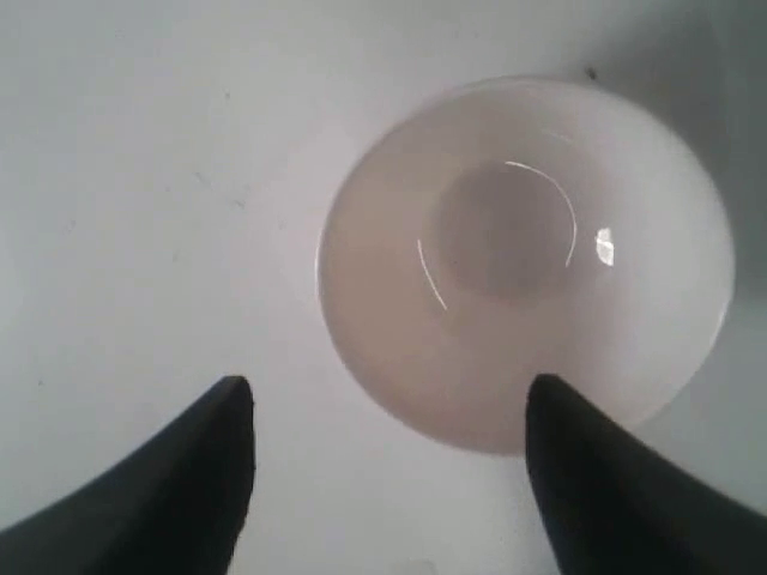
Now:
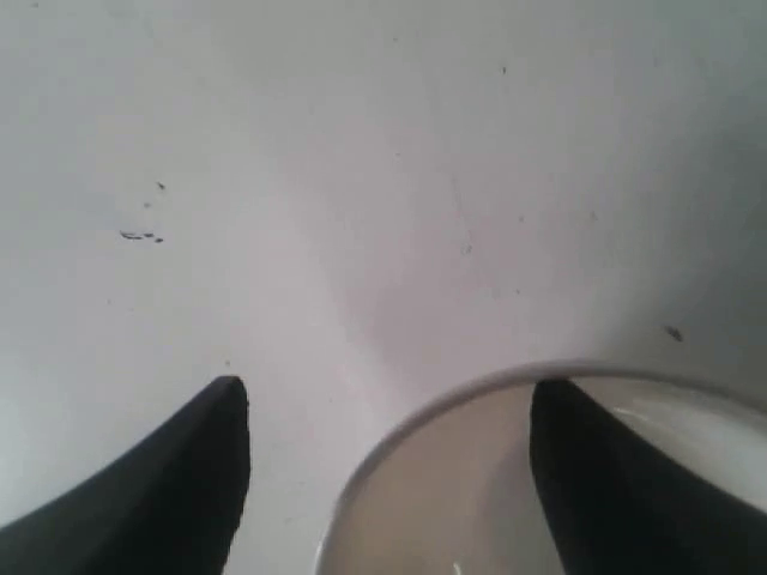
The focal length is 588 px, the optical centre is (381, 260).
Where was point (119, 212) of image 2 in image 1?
out of view
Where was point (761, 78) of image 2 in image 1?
out of view
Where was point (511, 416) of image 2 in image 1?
[460, 149]
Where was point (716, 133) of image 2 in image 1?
out of view
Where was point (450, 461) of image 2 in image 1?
[411, 186]
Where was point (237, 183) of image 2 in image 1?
out of view
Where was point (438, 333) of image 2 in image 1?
[408, 81]
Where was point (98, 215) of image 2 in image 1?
out of view
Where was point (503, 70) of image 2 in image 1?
out of view
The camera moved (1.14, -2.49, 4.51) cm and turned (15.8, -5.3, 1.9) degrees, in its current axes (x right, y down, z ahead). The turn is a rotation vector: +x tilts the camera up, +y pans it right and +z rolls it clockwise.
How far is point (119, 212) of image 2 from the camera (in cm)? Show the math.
Same point in image 1: out of view, so can't triangulate
Depth by eye: about 18.1 cm
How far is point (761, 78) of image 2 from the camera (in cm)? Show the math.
Same point in image 1: out of view, so can't triangulate
Depth by eye: about 14.2 cm
